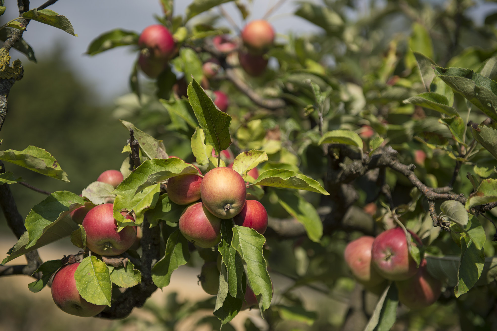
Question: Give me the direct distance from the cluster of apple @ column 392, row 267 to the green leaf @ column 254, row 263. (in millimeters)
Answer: approximately 229 millimeters

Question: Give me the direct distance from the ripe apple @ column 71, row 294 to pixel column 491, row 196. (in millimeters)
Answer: approximately 510 millimeters

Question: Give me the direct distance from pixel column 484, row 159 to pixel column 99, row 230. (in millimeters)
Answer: approximately 591 millimeters

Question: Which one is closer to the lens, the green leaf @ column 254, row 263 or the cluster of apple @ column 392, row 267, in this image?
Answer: the green leaf

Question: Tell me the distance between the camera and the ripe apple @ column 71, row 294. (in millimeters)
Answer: approximately 490 millimeters

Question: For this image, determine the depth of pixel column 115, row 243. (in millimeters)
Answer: approximately 496 millimeters

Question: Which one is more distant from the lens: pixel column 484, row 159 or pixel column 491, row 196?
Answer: pixel column 484, row 159

